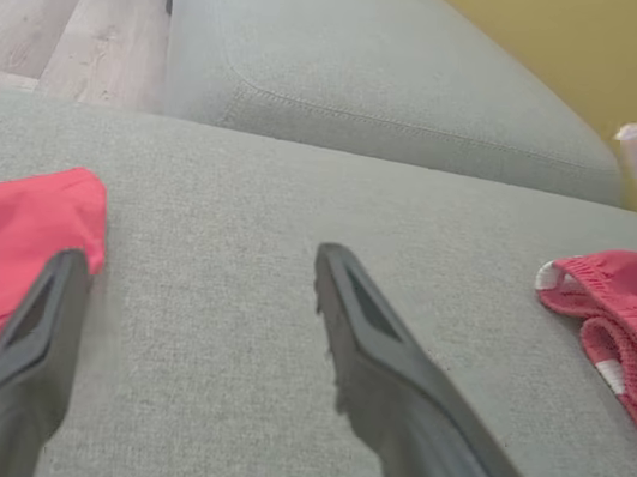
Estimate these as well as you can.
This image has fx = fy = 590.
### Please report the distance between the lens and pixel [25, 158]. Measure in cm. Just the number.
32.4

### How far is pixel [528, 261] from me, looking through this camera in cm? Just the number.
41.7

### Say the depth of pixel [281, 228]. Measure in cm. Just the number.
35.1

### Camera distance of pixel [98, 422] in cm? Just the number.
21.2

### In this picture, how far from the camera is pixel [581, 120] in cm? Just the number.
88.6

